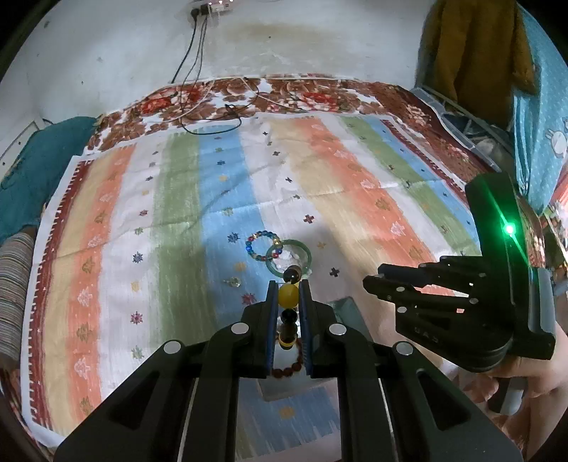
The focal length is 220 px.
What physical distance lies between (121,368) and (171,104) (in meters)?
0.894

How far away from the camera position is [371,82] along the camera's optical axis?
0.901m

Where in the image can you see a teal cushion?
[32,170]

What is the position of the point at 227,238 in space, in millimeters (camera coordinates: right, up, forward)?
(-106, -7, 375)

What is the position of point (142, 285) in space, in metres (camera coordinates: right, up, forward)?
(-0.239, -0.085, 0.297)

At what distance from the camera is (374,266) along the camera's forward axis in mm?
360

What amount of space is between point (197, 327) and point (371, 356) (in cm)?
27.7

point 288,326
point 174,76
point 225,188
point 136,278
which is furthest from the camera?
point 174,76

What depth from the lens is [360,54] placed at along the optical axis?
780mm

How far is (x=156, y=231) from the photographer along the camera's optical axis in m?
0.365

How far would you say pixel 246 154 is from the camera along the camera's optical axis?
529 mm

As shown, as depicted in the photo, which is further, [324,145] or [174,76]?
[174,76]

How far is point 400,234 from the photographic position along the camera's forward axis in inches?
16.41

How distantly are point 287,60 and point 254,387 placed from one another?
1.116 metres

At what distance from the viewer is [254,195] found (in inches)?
17.24

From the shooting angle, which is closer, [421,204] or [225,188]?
[225,188]

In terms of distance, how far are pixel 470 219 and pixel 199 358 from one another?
70.7 cm

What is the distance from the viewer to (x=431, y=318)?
111 millimetres
